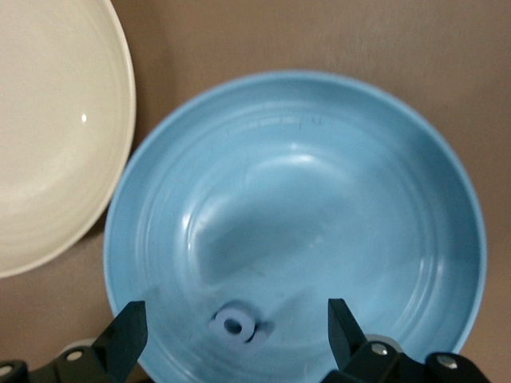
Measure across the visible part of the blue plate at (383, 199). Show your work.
Actual size ~ 19.2 cm
Edge pixels: (105, 227), (484, 227)
Size in the image = 484 - 105 = 379 px
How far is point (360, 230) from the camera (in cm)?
17.9
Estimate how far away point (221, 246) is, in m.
0.185
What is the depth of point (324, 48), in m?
0.172
